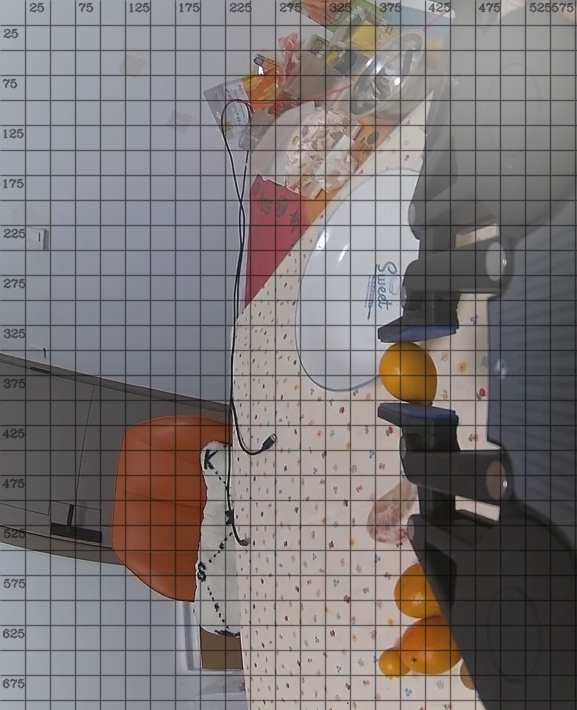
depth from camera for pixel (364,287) Relative to the camera, pixel (364,287) sits at a depth of 35.2 cm.
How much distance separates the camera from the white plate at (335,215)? From the lens, the white plate at (335,215) is about 37.1 cm away.
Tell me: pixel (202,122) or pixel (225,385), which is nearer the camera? Looking at pixel (202,122) and pixel (225,385), what sits nearer the lens is pixel (202,122).
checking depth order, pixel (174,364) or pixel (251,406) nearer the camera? Measured from the camera, the closer of pixel (174,364) and pixel (251,406) is pixel (251,406).
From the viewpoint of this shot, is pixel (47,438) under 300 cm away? Yes
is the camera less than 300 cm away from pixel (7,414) Yes
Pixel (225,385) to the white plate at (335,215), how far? distance from pixel (225,385) to the white plate at (335,215) is roughly 151.4 cm
